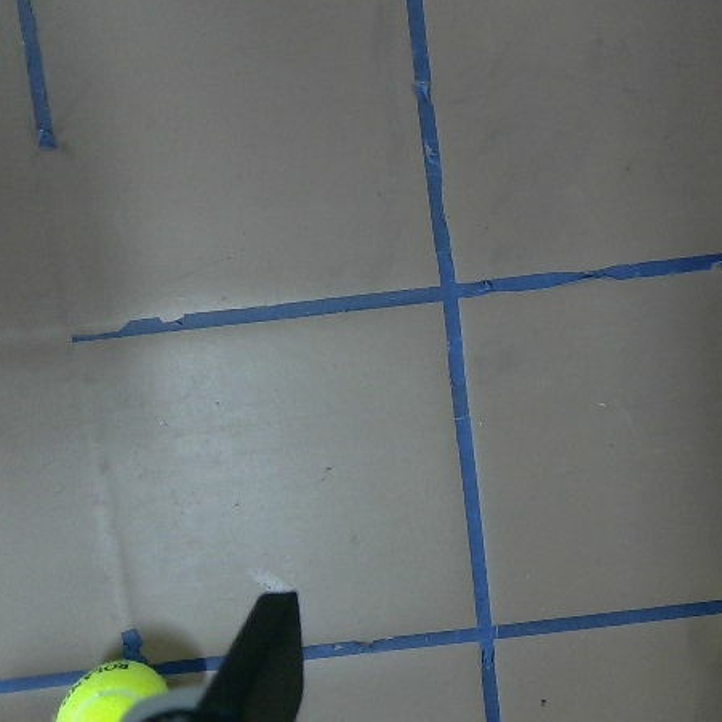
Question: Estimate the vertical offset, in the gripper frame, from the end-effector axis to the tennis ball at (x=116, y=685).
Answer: It's 0.191 meters down in the gripper's frame.

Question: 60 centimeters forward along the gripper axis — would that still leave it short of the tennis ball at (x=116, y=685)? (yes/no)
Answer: no

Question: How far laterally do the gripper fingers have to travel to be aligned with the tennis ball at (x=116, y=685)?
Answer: Probably 0.236 meters left.

